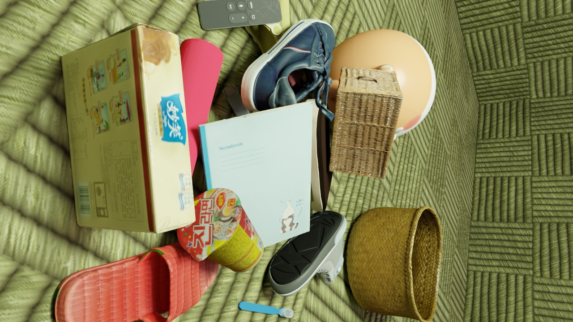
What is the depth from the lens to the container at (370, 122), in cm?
80.0
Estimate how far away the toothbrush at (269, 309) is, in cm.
78.3
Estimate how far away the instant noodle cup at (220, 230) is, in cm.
60.2
